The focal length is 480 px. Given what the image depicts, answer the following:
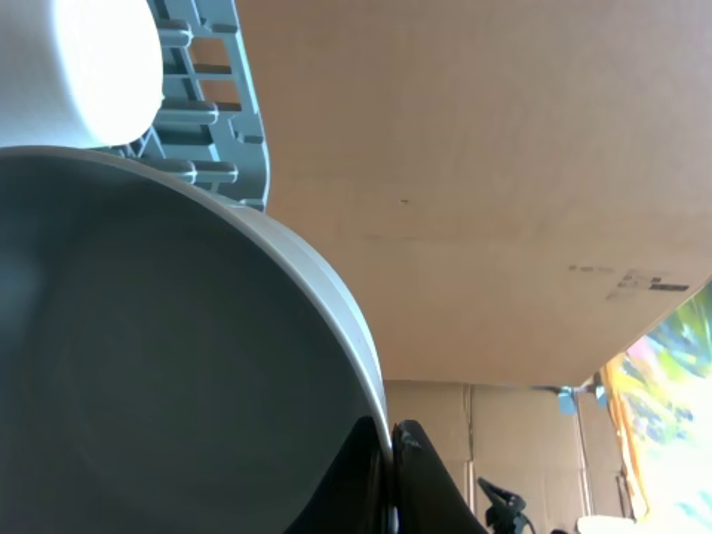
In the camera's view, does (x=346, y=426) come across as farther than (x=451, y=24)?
No

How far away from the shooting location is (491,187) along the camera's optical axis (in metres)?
0.634

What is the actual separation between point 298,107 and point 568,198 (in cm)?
37.3

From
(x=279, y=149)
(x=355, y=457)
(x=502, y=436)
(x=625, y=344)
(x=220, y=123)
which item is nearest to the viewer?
(x=355, y=457)

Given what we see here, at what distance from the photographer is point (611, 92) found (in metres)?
0.492

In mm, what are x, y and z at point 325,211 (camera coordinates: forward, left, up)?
(715, 43, 82)

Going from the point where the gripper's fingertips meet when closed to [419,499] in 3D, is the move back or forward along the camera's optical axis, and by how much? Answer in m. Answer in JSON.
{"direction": "back", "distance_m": 0.033}

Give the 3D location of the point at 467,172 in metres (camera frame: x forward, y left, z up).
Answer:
(0.617, -0.146, 0.122)

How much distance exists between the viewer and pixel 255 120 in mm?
386

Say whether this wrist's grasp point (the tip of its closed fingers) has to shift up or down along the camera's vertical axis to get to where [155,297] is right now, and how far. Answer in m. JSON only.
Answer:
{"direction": "up", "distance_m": 0.026}

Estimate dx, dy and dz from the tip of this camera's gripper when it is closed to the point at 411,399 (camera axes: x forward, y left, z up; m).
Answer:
(1.249, -0.152, -0.338)

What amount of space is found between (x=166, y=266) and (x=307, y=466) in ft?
0.222

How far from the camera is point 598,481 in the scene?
122.8 cm

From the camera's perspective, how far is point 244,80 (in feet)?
1.160

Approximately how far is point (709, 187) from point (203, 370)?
688 millimetres

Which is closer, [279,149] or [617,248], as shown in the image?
[279,149]

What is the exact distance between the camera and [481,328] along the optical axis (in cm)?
101.4

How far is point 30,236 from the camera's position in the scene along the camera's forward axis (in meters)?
0.115

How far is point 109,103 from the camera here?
0.497 feet

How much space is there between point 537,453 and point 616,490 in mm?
219

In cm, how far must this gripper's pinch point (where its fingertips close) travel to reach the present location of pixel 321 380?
3.8

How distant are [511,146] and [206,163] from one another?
354mm

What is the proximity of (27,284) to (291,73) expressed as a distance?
0.450 metres

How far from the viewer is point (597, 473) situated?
4.055 ft

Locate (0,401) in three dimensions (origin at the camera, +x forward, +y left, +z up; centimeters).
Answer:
(12.6, 8.9, -3.4)

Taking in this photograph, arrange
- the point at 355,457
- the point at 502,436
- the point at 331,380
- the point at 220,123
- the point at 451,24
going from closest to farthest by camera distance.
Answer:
the point at 355,457 < the point at 331,380 < the point at 220,123 < the point at 451,24 < the point at 502,436
